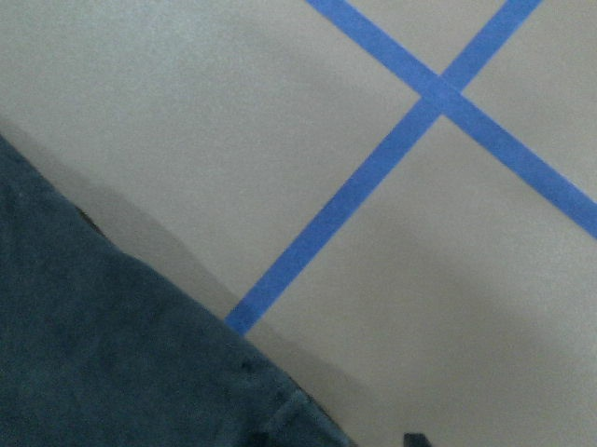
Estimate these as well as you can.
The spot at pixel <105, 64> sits 18.0 centimeters from the camera.
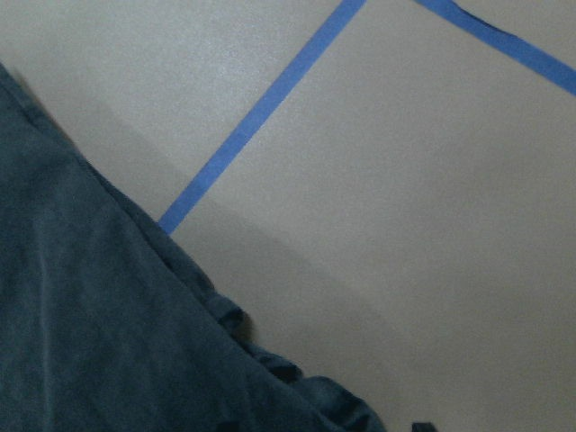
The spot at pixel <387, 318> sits 17.4 centimeters from the camera.
